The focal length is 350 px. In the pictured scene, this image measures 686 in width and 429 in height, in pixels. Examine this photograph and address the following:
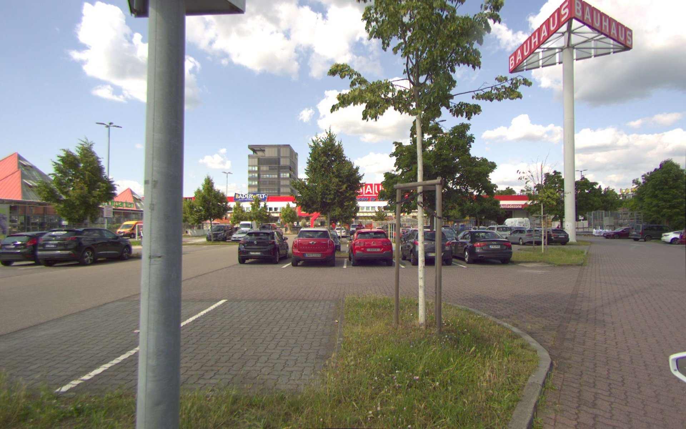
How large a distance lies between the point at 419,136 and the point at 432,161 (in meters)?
12.8

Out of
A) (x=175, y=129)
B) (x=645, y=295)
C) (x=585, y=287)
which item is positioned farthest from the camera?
(x=585, y=287)

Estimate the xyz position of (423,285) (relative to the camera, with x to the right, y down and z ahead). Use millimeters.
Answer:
(2063, 1740, 9350)

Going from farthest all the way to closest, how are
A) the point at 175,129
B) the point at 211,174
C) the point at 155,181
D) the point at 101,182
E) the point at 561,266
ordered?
the point at 211,174 → the point at 101,182 → the point at 561,266 → the point at 175,129 → the point at 155,181

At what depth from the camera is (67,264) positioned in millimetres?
14840

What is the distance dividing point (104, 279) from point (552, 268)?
47.6 ft

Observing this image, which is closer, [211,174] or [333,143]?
[333,143]

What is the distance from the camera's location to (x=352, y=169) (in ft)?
60.8

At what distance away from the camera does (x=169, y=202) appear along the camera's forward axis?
2.06 meters

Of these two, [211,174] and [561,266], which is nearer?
[561,266]

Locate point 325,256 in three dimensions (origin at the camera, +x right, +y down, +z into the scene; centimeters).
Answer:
(-80, 150, 1411)

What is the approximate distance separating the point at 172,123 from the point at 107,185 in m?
20.9

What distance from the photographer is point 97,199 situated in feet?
61.8

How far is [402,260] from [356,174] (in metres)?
5.77

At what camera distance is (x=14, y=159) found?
66930 millimetres

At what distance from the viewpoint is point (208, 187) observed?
120 feet

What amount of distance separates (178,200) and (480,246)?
14130mm

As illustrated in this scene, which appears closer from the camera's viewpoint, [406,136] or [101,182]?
[406,136]

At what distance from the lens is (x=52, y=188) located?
18629 millimetres

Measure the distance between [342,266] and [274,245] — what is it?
3.38 meters

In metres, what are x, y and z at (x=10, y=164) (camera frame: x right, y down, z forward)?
(-62.81, -9.36, 65.96)

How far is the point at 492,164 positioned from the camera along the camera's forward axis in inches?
742

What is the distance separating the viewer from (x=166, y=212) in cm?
205
